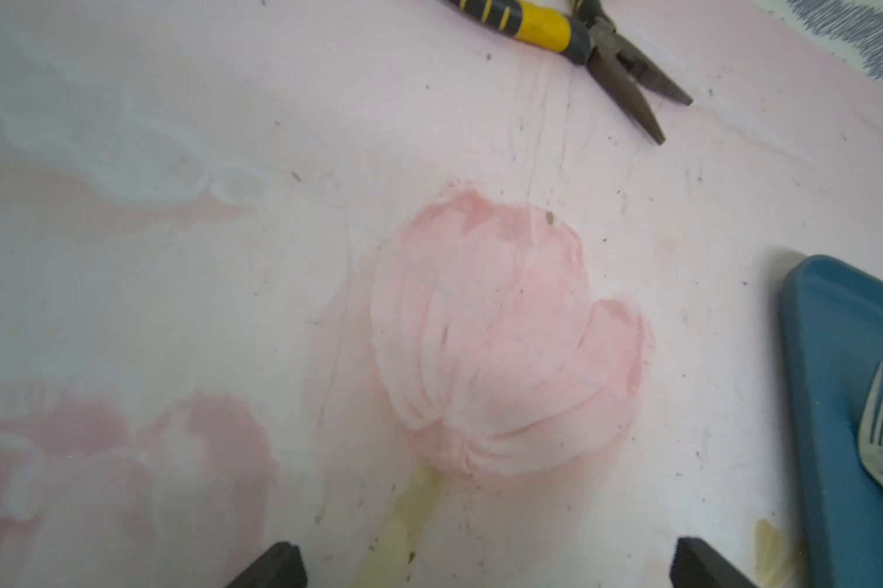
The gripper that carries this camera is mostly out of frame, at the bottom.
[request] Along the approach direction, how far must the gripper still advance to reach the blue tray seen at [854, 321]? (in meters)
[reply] About 0.127 m, forward only.
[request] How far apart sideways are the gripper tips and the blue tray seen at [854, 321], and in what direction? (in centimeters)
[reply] Probably 19.4 cm to the right.
